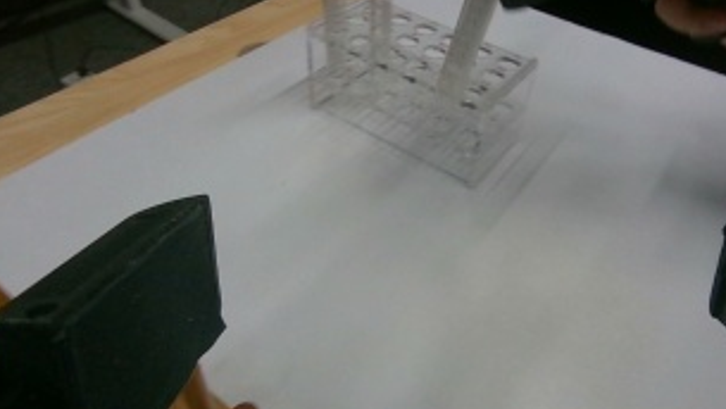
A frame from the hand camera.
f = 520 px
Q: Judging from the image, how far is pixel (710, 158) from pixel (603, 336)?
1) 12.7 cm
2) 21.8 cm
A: 2
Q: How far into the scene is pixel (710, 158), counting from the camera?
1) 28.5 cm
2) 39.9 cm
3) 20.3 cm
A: 2
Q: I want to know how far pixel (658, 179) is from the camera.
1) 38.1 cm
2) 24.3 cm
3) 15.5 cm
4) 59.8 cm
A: 1
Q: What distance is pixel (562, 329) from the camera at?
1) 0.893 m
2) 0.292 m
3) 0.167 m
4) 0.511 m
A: 2
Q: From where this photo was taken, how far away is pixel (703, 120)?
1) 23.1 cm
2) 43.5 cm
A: 2
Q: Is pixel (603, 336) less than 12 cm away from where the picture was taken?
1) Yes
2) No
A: 2
